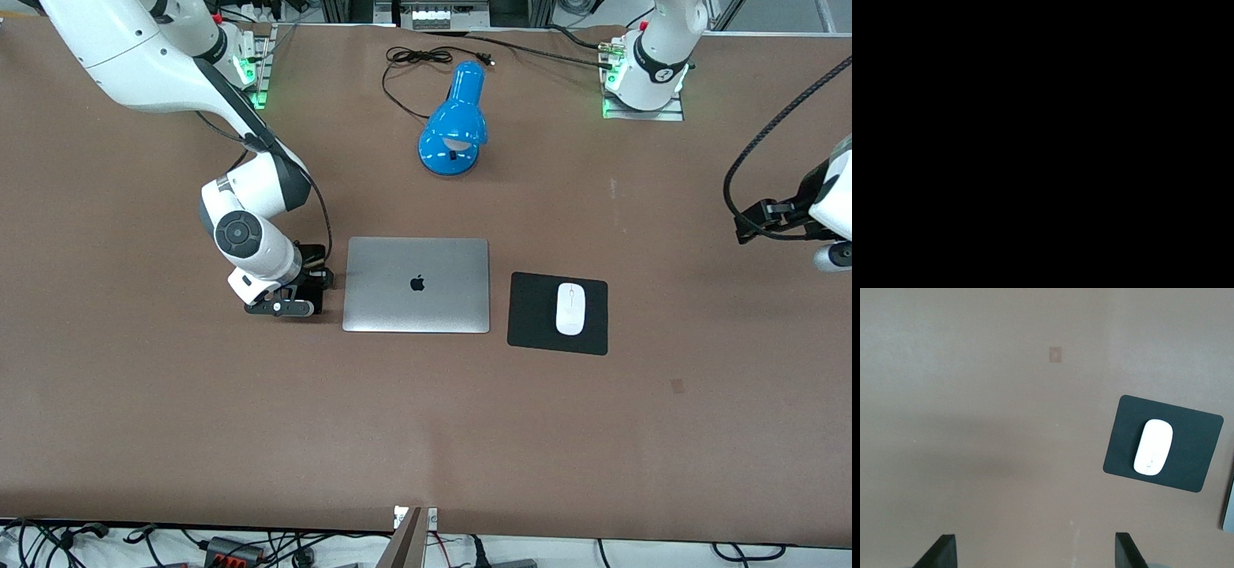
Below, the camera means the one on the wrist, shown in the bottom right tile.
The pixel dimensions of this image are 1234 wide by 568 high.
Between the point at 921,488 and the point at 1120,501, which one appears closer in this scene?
the point at 1120,501

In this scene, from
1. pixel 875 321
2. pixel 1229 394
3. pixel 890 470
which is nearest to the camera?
pixel 1229 394

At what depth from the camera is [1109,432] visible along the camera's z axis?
0.54 m

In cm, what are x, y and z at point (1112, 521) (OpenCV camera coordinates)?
(13.9, 19.9, 55.9)

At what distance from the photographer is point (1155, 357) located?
1.669 feet

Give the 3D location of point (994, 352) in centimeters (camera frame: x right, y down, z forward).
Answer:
(-10.3, -14.8, 53.6)

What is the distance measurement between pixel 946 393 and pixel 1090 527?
0.41 metres

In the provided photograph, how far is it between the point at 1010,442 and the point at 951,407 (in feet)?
0.46

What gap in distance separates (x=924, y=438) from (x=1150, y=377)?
0.48m

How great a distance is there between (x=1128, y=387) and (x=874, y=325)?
0.52 metres

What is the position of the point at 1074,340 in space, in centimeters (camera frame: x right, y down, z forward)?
(5.3, -16.7, 51.9)

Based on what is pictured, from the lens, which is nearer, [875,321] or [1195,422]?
[1195,422]

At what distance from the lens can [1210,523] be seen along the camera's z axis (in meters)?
0.54

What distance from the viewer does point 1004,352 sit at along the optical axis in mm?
534

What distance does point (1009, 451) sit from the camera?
56.0 cm

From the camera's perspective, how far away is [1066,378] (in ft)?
1.74

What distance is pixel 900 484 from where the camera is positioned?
1.946ft

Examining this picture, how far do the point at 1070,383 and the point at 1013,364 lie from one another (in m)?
0.12

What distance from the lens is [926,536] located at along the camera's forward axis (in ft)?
1.98

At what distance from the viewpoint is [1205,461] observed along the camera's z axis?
0.53 meters

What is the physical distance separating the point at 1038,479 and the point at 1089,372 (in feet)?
0.79

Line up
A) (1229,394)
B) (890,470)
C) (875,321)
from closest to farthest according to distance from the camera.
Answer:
(1229,394) < (875,321) < (890,470)

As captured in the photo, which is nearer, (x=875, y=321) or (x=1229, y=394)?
(x=1229, y=394)
